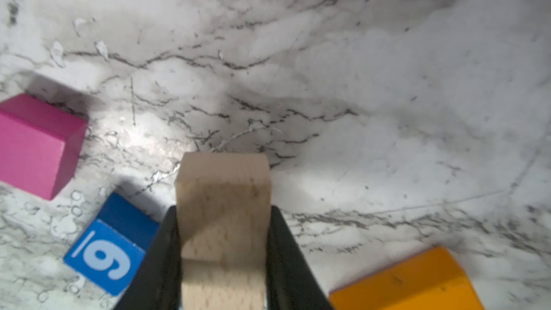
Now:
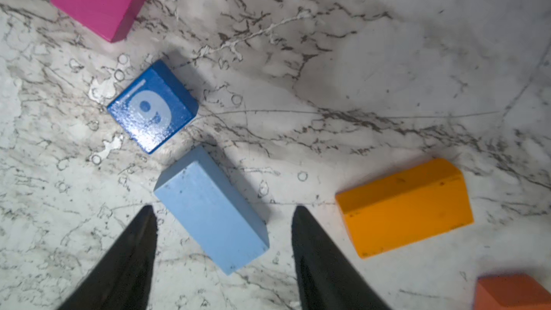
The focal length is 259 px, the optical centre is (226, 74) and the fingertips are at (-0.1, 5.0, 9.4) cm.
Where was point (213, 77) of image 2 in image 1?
[172, 200]
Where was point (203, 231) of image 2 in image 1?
out of view
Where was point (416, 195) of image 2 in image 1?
[417, 302]
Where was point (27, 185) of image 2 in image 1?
out of view
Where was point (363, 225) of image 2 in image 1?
out of view
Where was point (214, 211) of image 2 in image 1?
out of view
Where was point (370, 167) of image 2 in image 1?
[363, 263]
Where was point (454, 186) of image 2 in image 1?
[457, 291]
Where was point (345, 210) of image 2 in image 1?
out of view
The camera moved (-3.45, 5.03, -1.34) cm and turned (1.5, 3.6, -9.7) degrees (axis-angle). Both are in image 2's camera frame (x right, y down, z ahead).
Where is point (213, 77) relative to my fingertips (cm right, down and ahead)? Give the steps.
In image 1: (172, 200)
Lens distortion: small
With the camera's turn undone = (172, 200) rotated by (-1.5, -3.6, 9.7) degrees = (132, 198)
Shift in y = 198 - 77 = 121 px
Pixels from centre = 198 - 74 = 124 px
Depth = (focal length * move down - pixels from centre * move ahead) / shift = (259 * 5.03 - 124 * (-1.34)) / 121 = (1302.77 - (-166.16)) / 121 = 1468.93 / 121 = 12.1 cm
Right of the camera = (x - centre x) * depth / focal length = (213 - 226) * 12.1 / 259 = -0.6 cm
Down from the camera = (y - centre y) * depth / focal length = (77 - 74) * 12.1 / 259 = 0.1 cm
Offset = (right, down, depth) - fingertips = (-0.6, 0.1, 12.1) - (-0.1, 5.0, 9.4) = (-0.5, -4.9, 2.7) cm
Between the fingers? no
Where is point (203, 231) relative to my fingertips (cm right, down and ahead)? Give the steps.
In image 1: out of view, so can't triangulate
Depth by eye ≈ 13.2 cm
Right of the camera ≈ -1.2 cm
Down from the camera ≈ 7.5 cm
Offset = (right, down, depth) - fingertips = (-1.2, 7.5, 13.2) - (-0.1, 5.0, 9.4) = (-1.1, 2.5, 3.8) cm
Between the fingers? no
